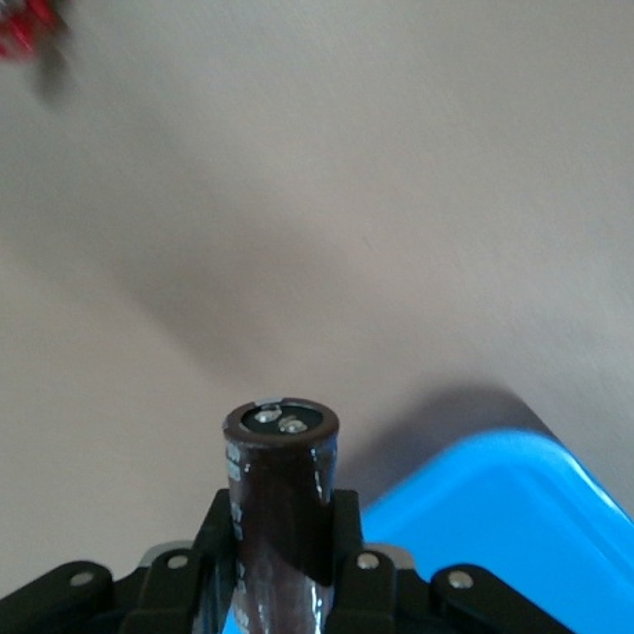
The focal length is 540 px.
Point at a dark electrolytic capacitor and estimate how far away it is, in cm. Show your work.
Location: (279, 438)
Endpoints: (234, 526), (331, 529)
Span in pixels = sqrt((331 - 234)^2 + (529 - 526)^2) = 97 px
True span ≈ 2.5 cm
Distance from the camera = focal length * true span / span in pixels = 540 * 2.5 / 97 = 13.9 cm
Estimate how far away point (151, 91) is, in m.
0.224
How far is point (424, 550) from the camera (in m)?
0.269
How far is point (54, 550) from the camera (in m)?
0.302
